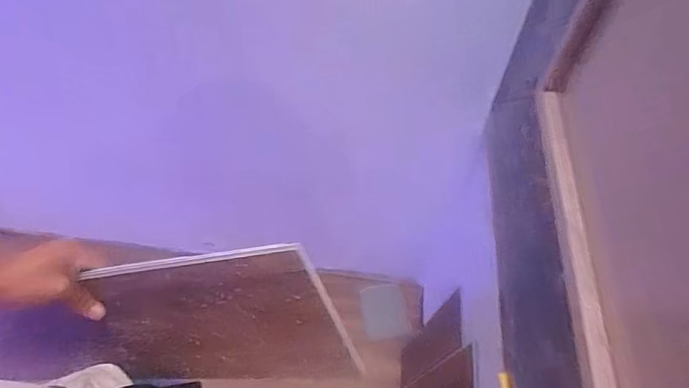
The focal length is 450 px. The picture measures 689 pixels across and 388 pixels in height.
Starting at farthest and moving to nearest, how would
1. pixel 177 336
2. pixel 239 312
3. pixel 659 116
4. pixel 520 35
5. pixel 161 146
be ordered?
pixel 161 146, pixel 520 35, pixel 659 116, pixel 177 336, pixel 239 312

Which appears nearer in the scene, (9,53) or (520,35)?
(520,35)

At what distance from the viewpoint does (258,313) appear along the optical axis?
0.473 m

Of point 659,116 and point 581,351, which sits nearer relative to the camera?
point 581,351

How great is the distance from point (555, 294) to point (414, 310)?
970 mm

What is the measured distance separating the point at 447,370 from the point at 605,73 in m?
0.757

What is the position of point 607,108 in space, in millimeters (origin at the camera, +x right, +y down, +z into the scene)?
(367, -119, 636)

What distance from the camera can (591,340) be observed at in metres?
0.424

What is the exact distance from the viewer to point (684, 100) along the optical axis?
0.609m

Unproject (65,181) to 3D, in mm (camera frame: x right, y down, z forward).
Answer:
(-863, -38, 1408)

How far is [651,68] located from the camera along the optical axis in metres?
0.588

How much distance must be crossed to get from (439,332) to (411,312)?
0.144m

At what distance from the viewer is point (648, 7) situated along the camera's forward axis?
52.6cm

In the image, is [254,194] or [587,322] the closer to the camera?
[587,322]

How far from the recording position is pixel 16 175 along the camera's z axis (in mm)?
1387

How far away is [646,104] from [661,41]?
9.3 cm

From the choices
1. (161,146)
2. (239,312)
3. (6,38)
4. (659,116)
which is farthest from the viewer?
(161,146)

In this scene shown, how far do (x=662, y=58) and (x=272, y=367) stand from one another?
0.610m

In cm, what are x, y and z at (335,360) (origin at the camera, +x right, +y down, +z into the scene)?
(-1.0, 17.8, 48.4)

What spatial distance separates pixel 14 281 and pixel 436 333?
113.5cm

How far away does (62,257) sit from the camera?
49.2 cm

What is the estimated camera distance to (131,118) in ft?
3.915

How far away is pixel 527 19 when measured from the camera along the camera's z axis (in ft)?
2.356
